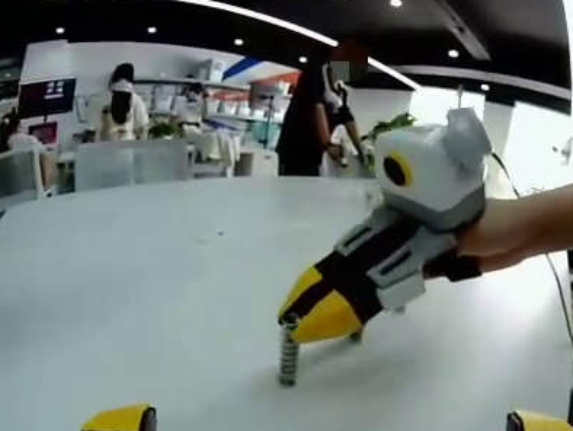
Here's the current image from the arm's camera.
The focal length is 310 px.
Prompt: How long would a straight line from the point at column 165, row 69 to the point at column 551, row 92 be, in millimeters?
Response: Roughly 6312 millimeters.

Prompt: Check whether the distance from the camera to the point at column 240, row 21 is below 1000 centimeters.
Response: yes

